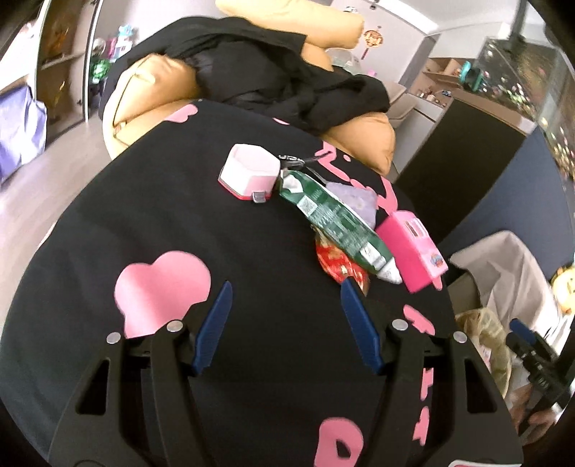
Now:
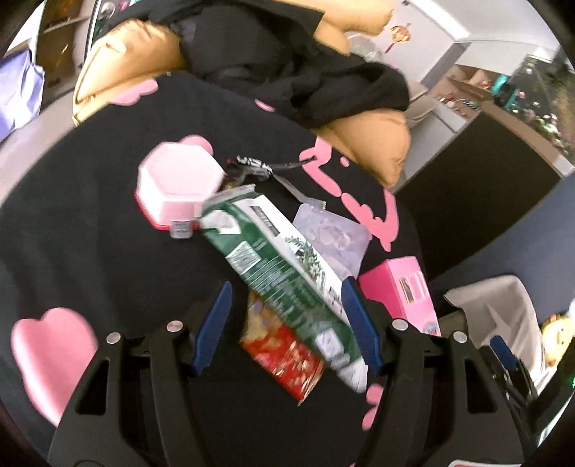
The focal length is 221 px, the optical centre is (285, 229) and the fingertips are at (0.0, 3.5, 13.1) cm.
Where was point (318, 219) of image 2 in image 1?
[341, 191]
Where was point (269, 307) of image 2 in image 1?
[327, 235]
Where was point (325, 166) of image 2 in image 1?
[334, 162]
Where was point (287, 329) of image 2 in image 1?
[340, 249]
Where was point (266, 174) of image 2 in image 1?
[301, 164]
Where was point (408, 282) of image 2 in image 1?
[411, 225]
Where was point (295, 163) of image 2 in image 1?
[316, 159]
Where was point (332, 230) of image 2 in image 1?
[351, 196]
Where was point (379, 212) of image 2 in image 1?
[380, 191]
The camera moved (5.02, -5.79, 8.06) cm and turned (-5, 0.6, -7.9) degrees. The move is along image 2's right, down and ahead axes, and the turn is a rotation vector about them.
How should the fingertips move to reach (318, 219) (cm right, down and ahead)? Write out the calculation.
Same point in image 1: (341, 191)
Lens distortion: small
Without the rotation = (341, 191) rotated by (5, -0.6, 7.9) degrees = (346, 179)
Shift in y = 179 − 219 = -40 px
Pixels from centre = 179 − 229 = -50 px
Depth = (focal length × move down − pixels from centre × move ahead) / shift = (221 × (-5.79) − (-50) × 8.06) / (-40) = (-1279.59 − (-403)) / (-40) = -876.59 / (-40) = 21.9 cm
Right of the camera = (x − centre x) × depth / focal length = (318 − 285) × 21.9 / 221 = 3.3 cm
Down from the camera = (y − centre y) × depth / focal length = (219 − 229) × 21.9 / 221 = -1.0 cm
Offset = (right, down, depth) − fingertips = (3.3, -1.0, 21.9) − (0.0, 3.5, 13.1) = (3.3, -4.5, 8.8) cm
If I closed now, would that point be between the fingertips? no
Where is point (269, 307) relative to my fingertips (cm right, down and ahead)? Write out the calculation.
Same point in image 1: (327, 235)
Lens distortion: small
Without the rotation = (327, 235) rotated by (5, -0.6, 7.9) degrees = (325, 221)
Shift in y = 221 − 307 = -86 px
Pixels from centre = 221 − 229 = -8 px
Depth = (focal length × move down − pixels from centre × move ahead) / shift = (221 × (-5.79) − (-8) × 8.06) / (-86) = (-1279.59 − (-64.48)) / (-86) = -1215.11 / (-86) = 14.1 cm
Right of the camera ≈ -1.1 cm
Down from the camera ≈ 5.2 cm
Offset = (right, down, depth) − fingertips = (-1.1, 5.2, 14.1) − (0.0, 3.5, 13.1) = (-1.1, 1.7, 1.0) cm
If I closed now, would that point be between the fingertips? no
